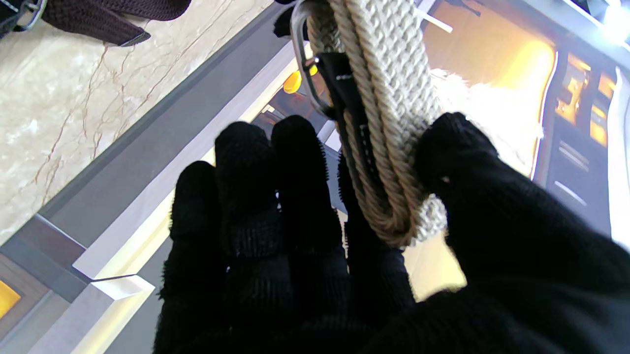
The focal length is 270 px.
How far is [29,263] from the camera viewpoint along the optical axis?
31.8 centimetres

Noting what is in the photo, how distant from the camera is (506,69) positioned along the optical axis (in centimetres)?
66.9

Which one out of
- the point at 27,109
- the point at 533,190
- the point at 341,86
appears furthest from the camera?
the point at 27,109

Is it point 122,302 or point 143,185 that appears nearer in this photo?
point 122,302

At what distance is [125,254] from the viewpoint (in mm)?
340

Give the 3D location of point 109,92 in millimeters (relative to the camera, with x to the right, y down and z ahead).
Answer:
(-254, -104, 328)

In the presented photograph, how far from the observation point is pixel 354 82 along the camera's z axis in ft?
0.308

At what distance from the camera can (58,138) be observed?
0.999 ft

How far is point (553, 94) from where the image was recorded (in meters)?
0.673

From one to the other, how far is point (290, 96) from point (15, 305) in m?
0.454

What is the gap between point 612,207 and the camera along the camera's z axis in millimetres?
572

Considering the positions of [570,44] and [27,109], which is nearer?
[27,109]

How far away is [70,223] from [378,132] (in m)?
0.428

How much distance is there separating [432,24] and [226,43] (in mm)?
507

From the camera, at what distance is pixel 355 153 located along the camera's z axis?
0.326 feet

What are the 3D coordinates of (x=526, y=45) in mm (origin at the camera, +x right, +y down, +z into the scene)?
(581, -360, 727)

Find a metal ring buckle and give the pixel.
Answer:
(305, 77)

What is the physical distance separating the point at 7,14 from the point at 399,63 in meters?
0.248
